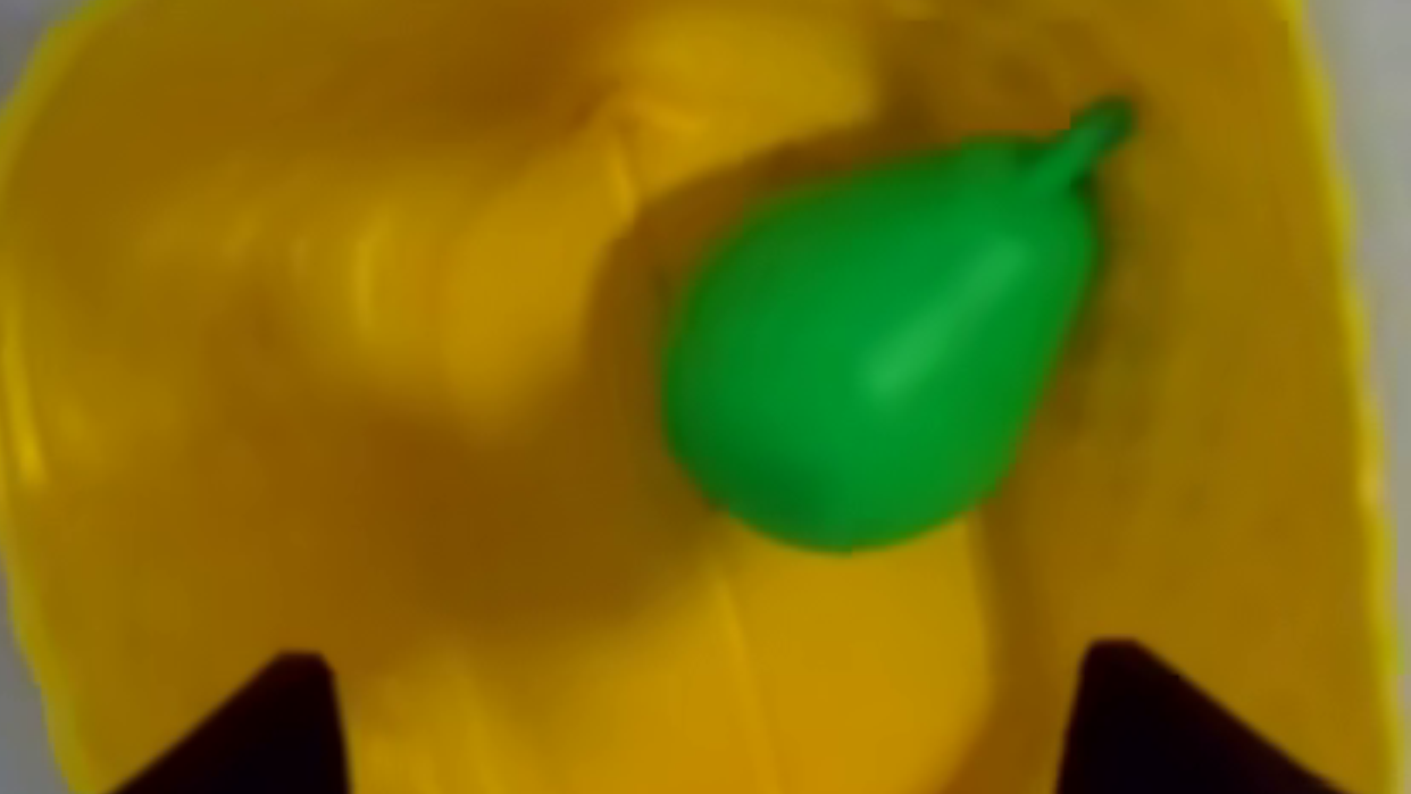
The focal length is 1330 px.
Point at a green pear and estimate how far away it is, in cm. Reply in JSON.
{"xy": [881, 349], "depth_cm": 19.1}
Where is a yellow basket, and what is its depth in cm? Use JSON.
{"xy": [1249, 315], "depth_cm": 17.5}
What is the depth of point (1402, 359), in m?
0.26
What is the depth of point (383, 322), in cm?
25.0
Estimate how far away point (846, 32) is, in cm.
23.2
